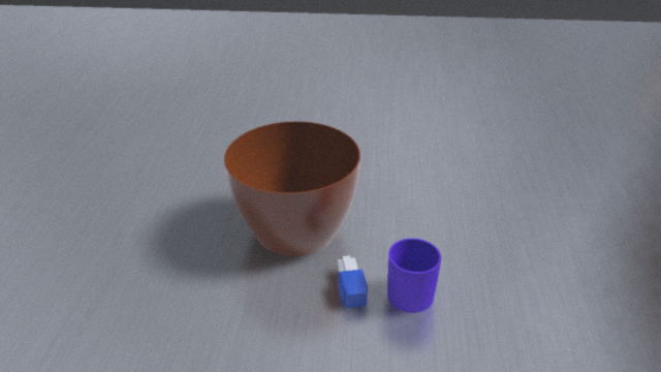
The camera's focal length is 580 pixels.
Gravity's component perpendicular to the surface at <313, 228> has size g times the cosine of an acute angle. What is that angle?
About 76 deg
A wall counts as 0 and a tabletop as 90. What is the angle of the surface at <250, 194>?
About 2 deg
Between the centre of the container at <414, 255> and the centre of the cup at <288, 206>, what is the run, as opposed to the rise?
About 10.1 cm
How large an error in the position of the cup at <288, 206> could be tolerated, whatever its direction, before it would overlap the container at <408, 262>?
About 4.2 cm
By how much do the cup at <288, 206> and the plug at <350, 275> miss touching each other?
About 1.7 cm
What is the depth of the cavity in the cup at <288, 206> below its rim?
About 6.4 cm
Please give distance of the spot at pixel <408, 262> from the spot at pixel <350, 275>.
About 3.9 cm
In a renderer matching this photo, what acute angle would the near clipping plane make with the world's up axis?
About 35 deg
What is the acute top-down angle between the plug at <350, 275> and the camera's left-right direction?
About 81 deg
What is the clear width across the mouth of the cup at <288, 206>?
About 8.9 cm
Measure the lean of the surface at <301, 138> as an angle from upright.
About 6 deg
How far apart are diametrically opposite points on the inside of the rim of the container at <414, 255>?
About 2.9 cm
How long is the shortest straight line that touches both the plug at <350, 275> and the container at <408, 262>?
About 1.3 cm
